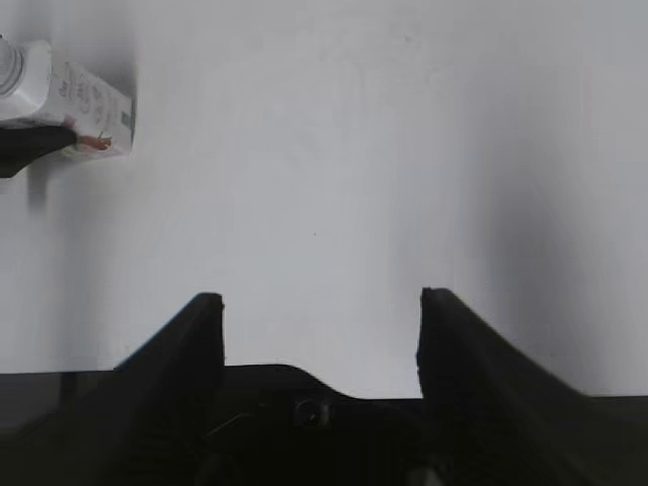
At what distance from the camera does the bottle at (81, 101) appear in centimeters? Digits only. 37.1
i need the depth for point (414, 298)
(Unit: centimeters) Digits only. 34.6
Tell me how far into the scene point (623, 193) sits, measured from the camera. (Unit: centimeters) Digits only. 32.2
